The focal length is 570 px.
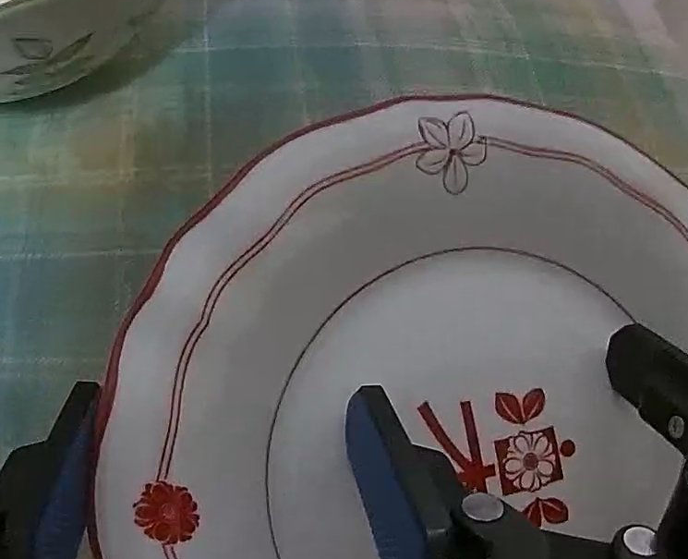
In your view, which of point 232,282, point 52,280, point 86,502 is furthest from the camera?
point 52,280

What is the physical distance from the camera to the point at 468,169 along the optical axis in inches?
5.61

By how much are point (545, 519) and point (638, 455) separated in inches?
1.31

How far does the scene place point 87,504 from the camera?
9.3cm

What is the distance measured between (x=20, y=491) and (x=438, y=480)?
0.07 metres

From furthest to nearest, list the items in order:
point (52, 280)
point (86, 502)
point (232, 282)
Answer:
1. point (52, 280)
2. point (232, 282)
3. point (86, 502)

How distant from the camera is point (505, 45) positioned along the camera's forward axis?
20.2cm

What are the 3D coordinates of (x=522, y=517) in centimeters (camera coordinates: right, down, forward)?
(2.9, 3.6, 8.0)

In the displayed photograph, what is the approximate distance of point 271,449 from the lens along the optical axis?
123 mm

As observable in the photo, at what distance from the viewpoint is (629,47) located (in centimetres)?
22.0

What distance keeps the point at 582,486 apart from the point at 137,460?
111 millimetres

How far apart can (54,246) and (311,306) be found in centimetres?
7.4

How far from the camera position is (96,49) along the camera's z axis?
4.96 inches

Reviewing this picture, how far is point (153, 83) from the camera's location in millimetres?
168

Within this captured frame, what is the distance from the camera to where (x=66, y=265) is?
0.14 m

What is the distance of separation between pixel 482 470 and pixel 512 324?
3.9 cm

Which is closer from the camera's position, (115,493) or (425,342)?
(115,493)

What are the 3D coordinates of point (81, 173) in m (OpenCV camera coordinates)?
(-0.076, -0.031, 0.152)

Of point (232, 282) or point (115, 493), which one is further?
point (232, 282)

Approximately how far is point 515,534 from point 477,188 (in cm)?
9.2

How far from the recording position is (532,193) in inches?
5.74

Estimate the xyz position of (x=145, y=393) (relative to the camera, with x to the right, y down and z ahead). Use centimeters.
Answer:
(-3.8, 2.3, 10.4)
